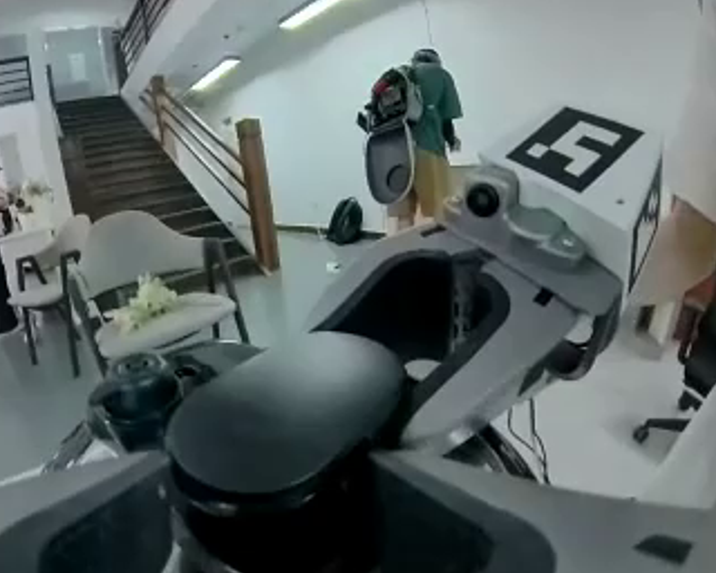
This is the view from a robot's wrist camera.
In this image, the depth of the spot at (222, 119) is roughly 459.9cm.
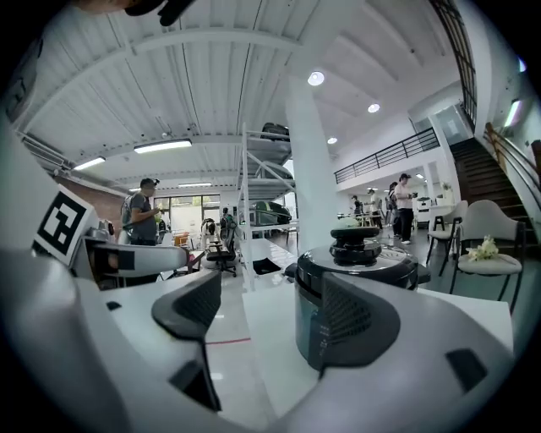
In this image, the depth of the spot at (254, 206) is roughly 118.2cm.
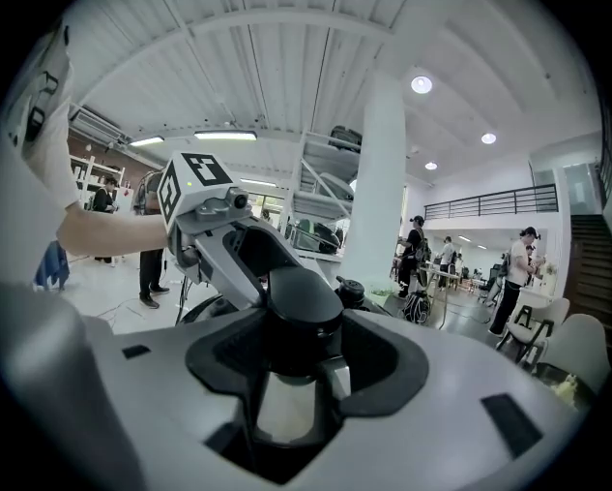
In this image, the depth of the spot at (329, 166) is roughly 130.9cm.
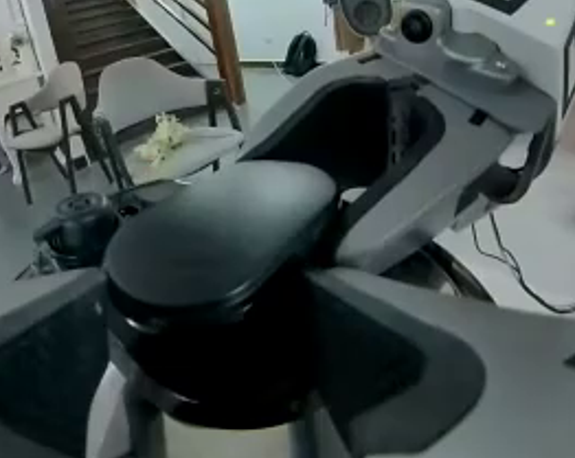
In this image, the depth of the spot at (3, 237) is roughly 147.5cm.
